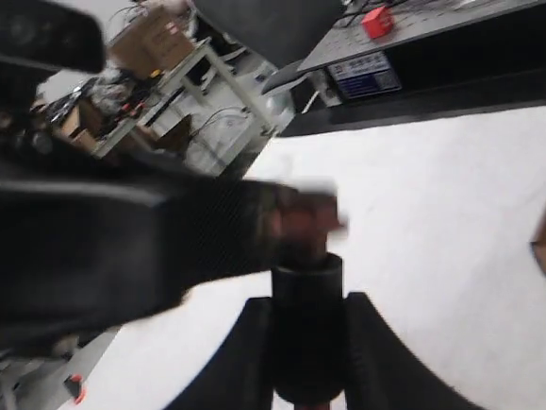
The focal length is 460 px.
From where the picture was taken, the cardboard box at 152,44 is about 1.4 m away.
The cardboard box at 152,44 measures 0.2 m across.
